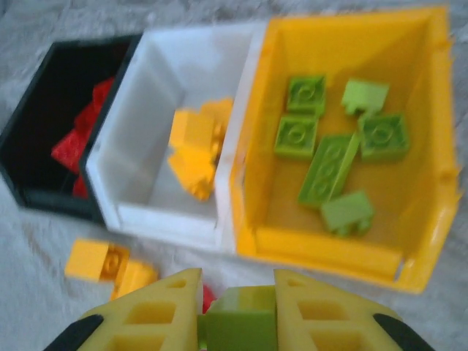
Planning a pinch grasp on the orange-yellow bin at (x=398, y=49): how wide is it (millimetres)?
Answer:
Probably around 121 mm.
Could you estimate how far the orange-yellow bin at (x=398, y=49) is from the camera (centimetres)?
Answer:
21.1 cm from the camera.
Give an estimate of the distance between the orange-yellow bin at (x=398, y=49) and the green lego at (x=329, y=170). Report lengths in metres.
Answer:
It's about 0.103 m.
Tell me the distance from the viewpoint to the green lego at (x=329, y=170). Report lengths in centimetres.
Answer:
Looks like 22.7 cm.
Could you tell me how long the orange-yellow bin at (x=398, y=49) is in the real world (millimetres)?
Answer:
183 mm, roughly.
